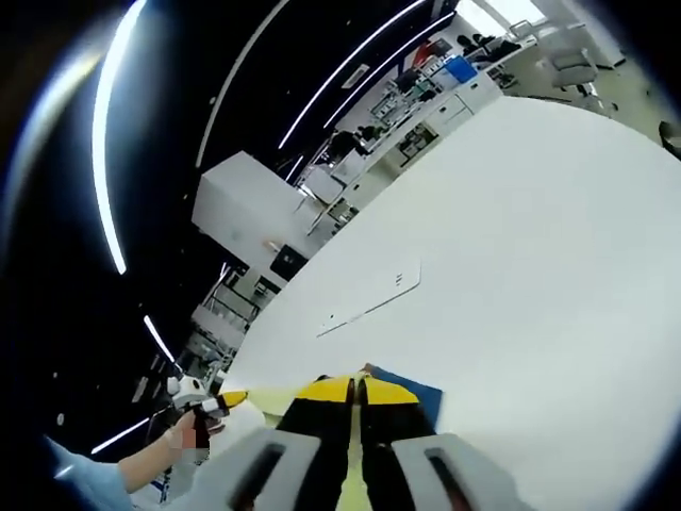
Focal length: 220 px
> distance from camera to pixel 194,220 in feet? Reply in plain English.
Looks like 9.3 ft.
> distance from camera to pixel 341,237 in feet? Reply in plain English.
Looks like 3.2 ft.
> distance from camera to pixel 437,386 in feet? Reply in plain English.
Looks like 0.6 ft.
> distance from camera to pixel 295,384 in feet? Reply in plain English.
Looks like 1.4 ft.
